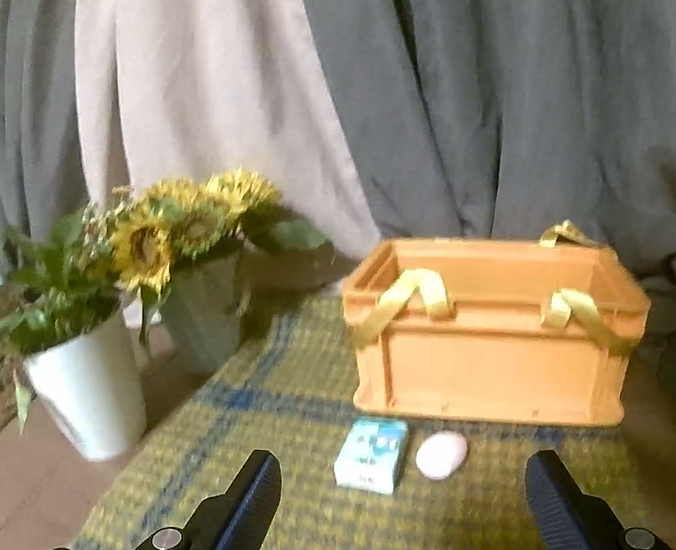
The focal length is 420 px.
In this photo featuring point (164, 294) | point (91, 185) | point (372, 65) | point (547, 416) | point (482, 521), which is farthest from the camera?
point (91, 185)

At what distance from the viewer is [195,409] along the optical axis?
47.6cm

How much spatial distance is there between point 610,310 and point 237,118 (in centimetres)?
54.2

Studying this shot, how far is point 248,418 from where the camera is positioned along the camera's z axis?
0.449m

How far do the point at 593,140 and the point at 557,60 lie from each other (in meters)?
0.139

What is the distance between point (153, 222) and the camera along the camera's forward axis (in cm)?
42.5

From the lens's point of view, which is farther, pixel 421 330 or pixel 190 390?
pixel 190 390

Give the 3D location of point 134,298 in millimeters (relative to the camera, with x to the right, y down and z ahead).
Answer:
(-240, 18, 453)

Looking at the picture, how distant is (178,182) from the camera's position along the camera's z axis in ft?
1.662

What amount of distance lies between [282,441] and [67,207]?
0.721 m

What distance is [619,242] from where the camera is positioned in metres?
0.494

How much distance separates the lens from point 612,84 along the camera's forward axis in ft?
1.329

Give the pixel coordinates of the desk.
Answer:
(33,504)

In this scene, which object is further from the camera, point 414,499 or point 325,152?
point 325,152

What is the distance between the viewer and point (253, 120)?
1.894 ft

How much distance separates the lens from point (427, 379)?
404 millimetres

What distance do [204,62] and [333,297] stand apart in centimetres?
43.0

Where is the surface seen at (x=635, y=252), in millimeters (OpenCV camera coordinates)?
(403, -48, 474)

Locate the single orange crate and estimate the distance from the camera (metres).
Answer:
[492, 353], 0.366 metres
